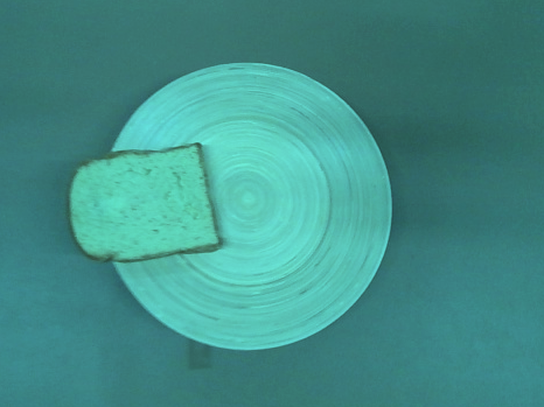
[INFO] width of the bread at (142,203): 13.9 cm.
